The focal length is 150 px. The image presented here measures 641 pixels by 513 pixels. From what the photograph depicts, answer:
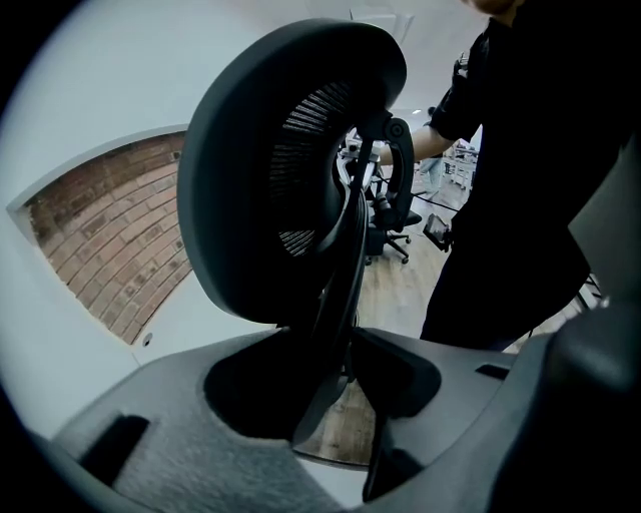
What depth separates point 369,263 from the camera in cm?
154.6

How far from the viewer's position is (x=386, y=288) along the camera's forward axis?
1280 millimetres

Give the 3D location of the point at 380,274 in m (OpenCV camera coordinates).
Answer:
(0.572, 0.194, 1.416)

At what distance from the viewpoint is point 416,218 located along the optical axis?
1.238 m

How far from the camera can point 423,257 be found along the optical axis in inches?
58.12

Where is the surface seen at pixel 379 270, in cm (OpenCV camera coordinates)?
(57.7, 15.9, 145.8)

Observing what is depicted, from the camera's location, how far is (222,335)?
0.367 metres

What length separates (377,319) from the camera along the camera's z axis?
3.580 feet

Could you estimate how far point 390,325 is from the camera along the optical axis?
103.4cm

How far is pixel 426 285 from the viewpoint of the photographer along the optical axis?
3.962 ft

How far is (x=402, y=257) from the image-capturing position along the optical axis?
5.045ft

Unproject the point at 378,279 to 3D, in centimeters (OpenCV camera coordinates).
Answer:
(53.6, 23.7, 137.5)
